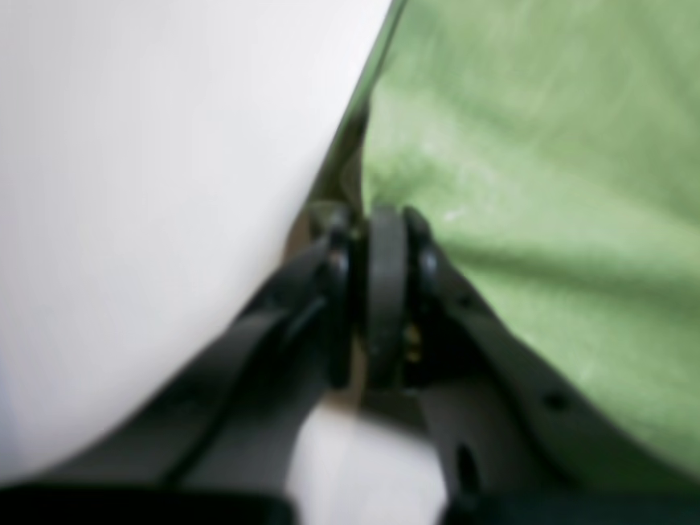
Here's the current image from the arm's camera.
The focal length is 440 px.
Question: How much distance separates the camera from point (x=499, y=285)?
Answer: Around 0.161 m.

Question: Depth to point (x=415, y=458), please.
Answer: Somewhere near 0.176 m.

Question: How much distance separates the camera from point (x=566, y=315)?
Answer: Estimated at 0.161 m.

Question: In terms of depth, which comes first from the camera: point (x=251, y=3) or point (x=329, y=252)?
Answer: Point (x=329, y=252).

